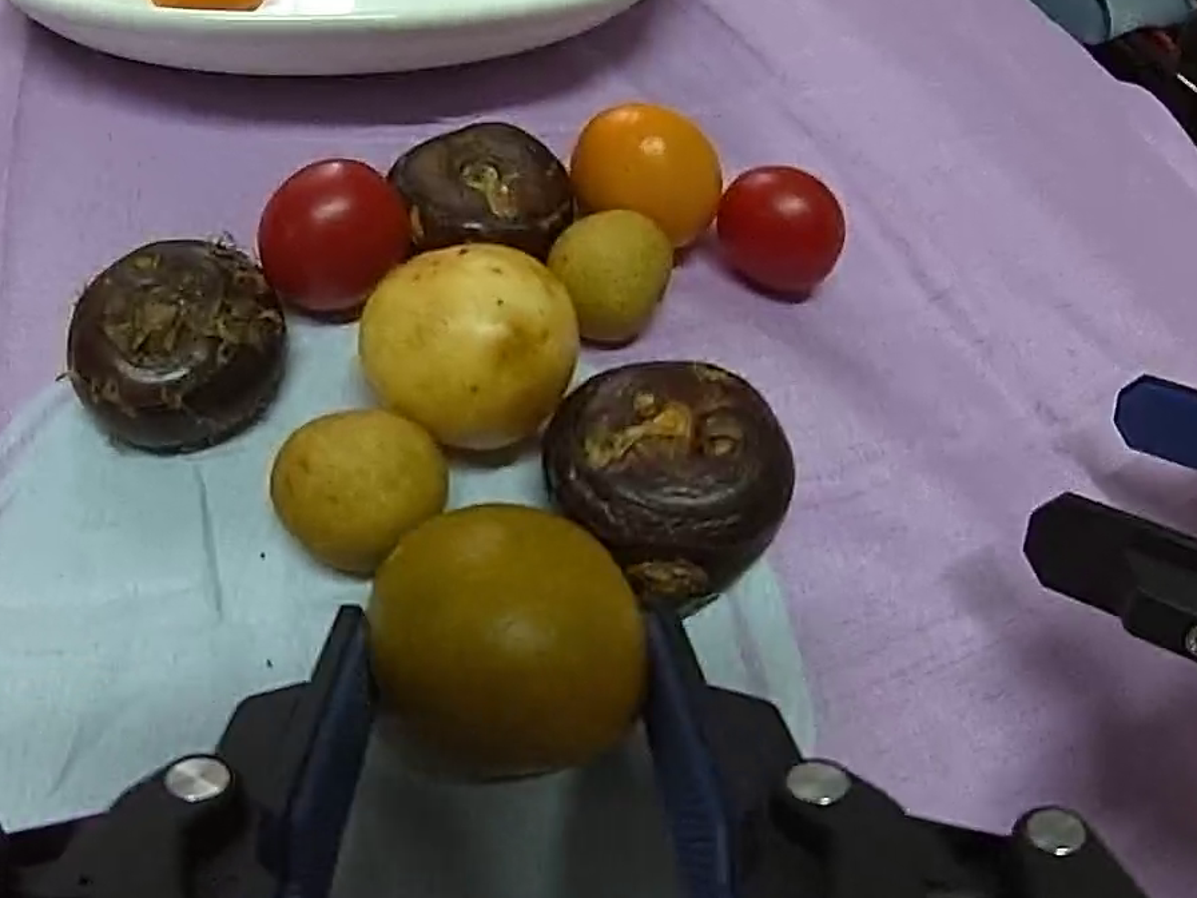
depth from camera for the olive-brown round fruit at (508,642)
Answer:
9.9 cm
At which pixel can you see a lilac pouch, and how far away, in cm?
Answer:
I don't see the lilac pouch anywhere in the frame.
